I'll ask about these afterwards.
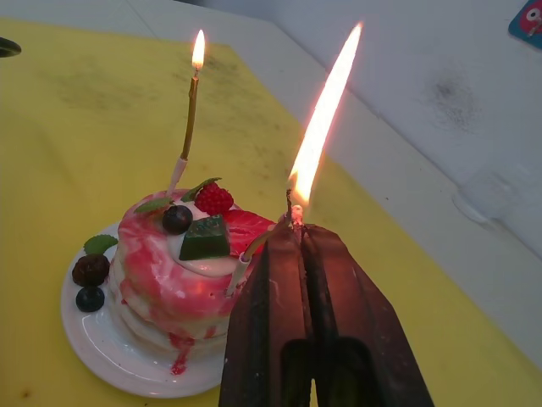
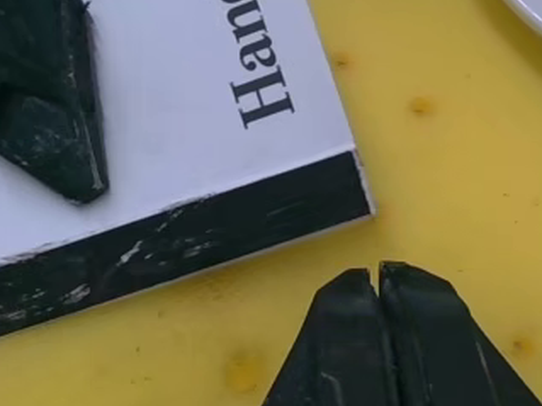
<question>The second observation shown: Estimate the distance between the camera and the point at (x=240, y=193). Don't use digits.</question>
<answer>Four inches.</answer>
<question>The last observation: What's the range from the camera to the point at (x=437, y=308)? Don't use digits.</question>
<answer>Three inches.</answer>
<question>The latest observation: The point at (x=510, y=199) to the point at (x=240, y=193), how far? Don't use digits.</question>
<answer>Two inches.</answer>
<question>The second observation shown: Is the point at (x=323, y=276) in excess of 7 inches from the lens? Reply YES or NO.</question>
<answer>NO.</answer>
